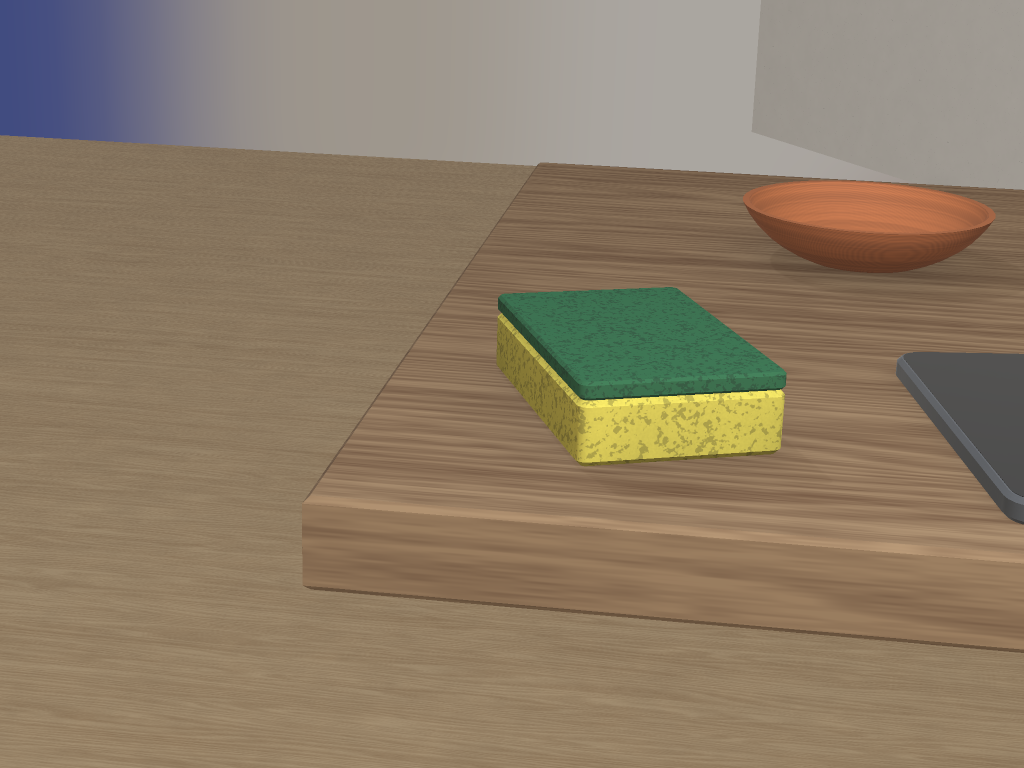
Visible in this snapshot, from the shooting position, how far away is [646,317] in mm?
609

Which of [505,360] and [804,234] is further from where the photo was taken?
[804,234]

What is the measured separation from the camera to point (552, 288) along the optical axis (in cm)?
75.0

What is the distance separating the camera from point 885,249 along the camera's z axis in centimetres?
76.2

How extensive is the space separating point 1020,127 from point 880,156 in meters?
0.62

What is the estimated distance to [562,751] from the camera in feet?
6.64

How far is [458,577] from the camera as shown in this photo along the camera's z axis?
519mm

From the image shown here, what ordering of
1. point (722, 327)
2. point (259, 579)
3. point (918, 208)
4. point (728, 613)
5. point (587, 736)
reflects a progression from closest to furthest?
point (728, 613) < point (722, 327) < point (918, 208) < point (587, 736) < point (259, 579)

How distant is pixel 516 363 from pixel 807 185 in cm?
29.4

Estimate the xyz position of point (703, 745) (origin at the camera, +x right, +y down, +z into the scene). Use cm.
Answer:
(22.0, 41.5, 204.6)

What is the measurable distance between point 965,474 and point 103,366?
9.566 ft

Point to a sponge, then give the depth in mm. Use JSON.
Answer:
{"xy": [639, 376], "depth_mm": 546}

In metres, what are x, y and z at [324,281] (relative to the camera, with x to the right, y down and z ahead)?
(-0.416, -0.227, 3.955)

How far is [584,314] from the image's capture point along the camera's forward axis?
611 millimetres

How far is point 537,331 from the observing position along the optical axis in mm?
589

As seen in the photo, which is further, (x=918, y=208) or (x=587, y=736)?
(x=587, y=736)

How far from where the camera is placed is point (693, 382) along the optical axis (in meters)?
0.55

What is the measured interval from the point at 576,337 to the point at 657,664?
5.576ft
